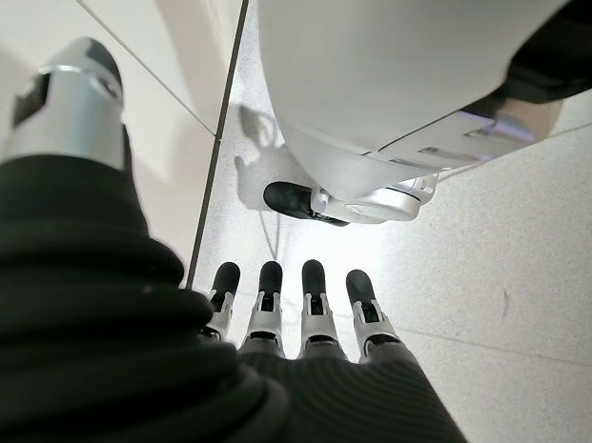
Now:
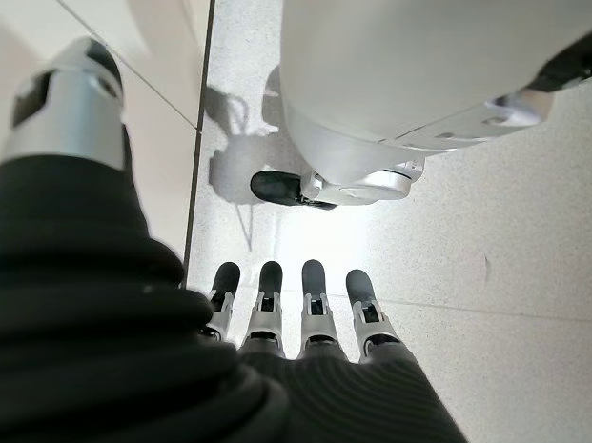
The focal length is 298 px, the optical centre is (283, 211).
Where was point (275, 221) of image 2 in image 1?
[285, 233]
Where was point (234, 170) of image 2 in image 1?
[250, 178]
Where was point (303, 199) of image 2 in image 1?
[315, 214]
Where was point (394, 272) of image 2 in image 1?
[404, 297]
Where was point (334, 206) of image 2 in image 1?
[345, 223]
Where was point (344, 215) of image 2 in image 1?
[356, 233]
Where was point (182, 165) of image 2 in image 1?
[198, 170]
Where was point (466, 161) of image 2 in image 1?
[490, 188]
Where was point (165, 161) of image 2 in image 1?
[180, 165]
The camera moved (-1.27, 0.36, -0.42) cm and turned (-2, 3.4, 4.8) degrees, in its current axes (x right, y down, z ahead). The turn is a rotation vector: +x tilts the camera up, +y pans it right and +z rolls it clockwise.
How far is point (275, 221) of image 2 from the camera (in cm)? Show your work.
Same point in image 1: (285, 233)
Lens distortion: small
Corrected for the turn = (285, 233) rotated by (2, -3.4, -4.8) degrees = (269, 223)
Disparity in x = 269 - 275 = -6 px, too small to triangulate
Depth by eye ≈ 61.4 cm
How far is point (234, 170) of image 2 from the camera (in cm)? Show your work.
Same point in image 1: (250, 178)
Lens distortion: small
Corrected for the turn = (250, 178) rotated by (2, -3.4, -4.8) degrees = (229, 171)
Disparity in x = 229 - 234 = -5 px, too small to triangulate
Depth by eye ≈ 61.1 cm
